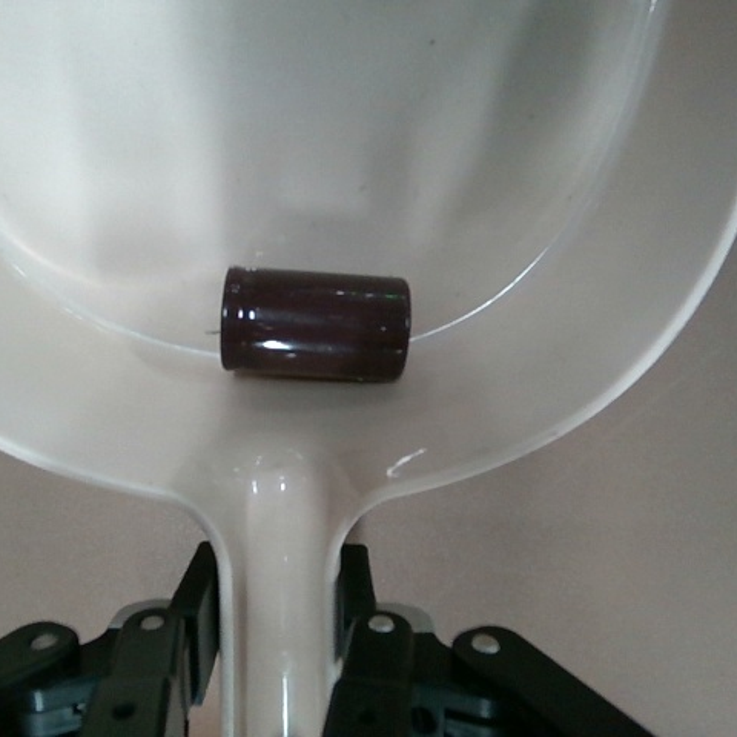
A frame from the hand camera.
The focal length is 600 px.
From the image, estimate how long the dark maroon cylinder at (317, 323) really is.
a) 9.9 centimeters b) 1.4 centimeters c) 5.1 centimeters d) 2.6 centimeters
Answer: c)
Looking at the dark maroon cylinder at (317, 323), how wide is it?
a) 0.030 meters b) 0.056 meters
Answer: a)
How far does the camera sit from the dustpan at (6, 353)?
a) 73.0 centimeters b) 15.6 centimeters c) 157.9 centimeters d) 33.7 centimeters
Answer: b)
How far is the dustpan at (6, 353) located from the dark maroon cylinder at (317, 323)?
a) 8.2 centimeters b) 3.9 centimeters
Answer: a)
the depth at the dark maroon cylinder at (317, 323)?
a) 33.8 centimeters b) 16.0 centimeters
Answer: b)
